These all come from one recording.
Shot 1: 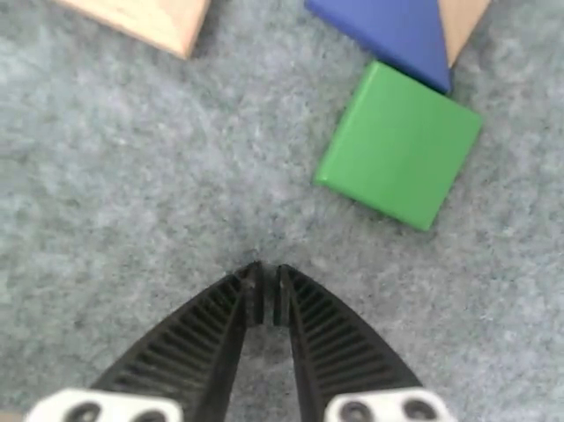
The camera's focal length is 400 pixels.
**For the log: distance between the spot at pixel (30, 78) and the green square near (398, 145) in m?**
0.095 meters.

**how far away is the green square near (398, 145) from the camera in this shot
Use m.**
0.110 meters.

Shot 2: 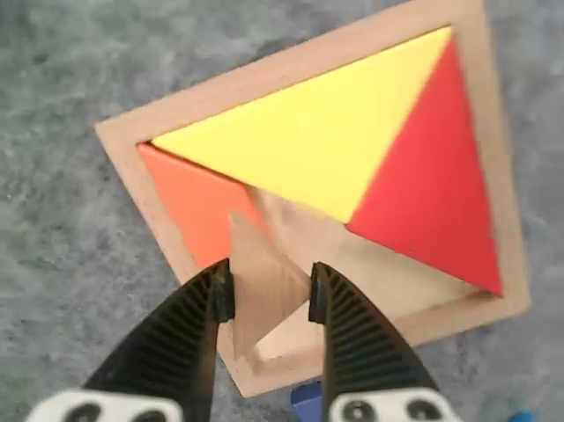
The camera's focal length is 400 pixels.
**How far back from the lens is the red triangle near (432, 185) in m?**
0.136 meters.

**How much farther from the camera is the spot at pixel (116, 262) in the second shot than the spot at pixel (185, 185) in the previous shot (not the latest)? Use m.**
0.036 meters.

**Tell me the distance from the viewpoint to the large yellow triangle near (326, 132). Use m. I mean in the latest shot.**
0.127 meters.

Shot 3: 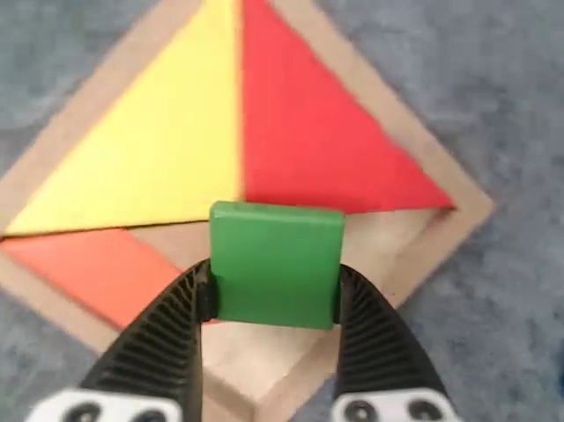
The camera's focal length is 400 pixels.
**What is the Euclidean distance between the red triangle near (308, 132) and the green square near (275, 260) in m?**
0.040 meters.

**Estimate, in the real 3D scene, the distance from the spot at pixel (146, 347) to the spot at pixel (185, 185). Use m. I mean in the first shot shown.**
0.043 meters.

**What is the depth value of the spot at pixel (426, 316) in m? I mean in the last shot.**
0.153 meters.

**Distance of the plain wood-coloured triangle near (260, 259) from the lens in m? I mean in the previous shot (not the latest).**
0.115 meters.

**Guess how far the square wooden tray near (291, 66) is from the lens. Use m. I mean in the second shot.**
0.119 meters.

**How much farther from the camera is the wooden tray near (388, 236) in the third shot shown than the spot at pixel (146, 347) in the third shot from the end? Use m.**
0.052 meters.

